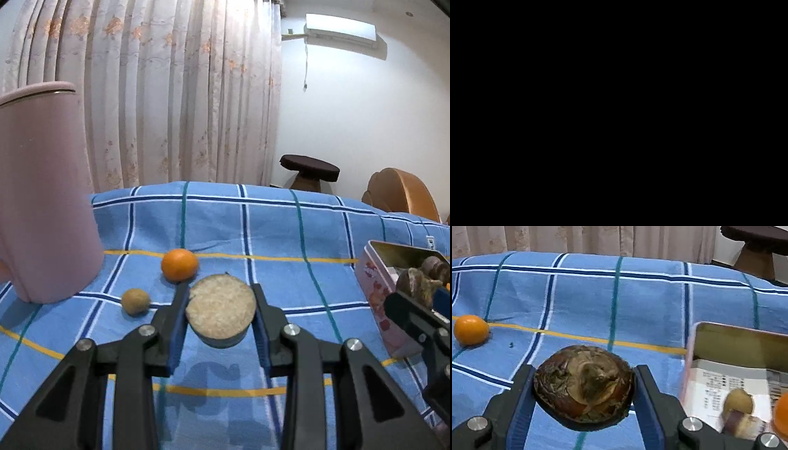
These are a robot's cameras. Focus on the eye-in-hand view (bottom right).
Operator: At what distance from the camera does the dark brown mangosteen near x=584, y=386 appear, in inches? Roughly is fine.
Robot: About 4 inches.
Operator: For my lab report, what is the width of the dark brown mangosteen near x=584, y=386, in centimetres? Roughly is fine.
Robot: About 4 centimetres.
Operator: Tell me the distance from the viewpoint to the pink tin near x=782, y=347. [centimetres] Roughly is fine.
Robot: About 20 centimetres.
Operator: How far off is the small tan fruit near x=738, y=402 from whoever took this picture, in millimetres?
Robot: About 165 millimetres.
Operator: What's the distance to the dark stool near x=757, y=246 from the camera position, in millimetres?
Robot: About 1566 millimetres.
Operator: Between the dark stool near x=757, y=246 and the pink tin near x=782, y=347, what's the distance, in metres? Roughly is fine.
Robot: About 1.77 metres.
